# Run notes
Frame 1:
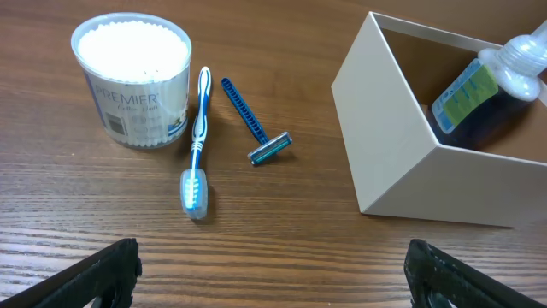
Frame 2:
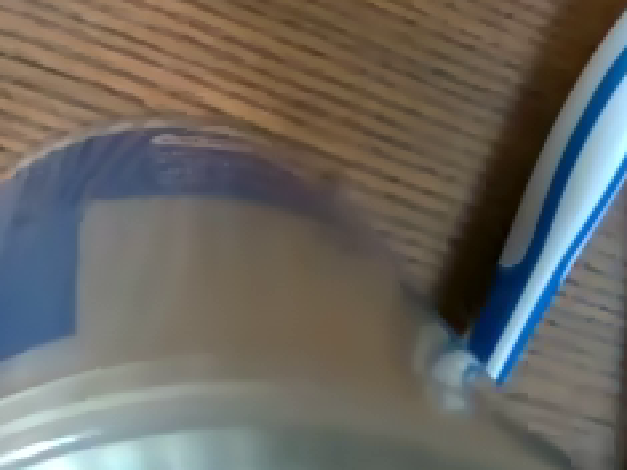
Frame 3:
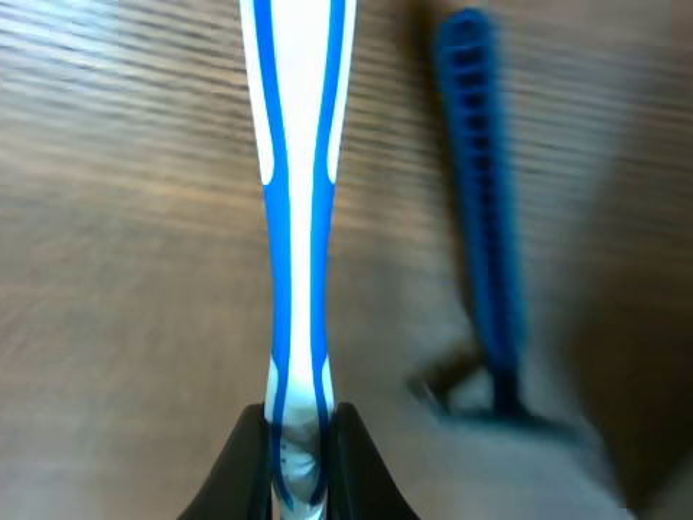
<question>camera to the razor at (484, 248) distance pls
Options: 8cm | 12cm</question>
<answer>12cm</answer>
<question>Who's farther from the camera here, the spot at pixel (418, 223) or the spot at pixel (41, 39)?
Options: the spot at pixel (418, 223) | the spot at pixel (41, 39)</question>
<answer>the spot at pixel (418, 223)</answer>
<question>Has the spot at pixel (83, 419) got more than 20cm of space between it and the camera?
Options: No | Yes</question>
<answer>No</answer>
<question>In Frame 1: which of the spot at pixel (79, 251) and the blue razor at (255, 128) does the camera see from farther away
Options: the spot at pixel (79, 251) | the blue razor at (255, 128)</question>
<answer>the blue razor at (255, 128)</answer>
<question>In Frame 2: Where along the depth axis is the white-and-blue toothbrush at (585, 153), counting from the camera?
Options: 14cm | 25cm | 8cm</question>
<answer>14cm</answer>
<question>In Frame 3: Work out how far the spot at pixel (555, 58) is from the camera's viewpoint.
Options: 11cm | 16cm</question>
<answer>11cm</answer>
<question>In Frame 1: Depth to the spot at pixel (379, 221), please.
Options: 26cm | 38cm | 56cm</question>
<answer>26cm</answer>
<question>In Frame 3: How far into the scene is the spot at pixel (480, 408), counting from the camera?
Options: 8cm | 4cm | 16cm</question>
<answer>16cm</answer>
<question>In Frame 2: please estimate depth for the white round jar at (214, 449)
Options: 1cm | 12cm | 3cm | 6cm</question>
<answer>6cm</answer>
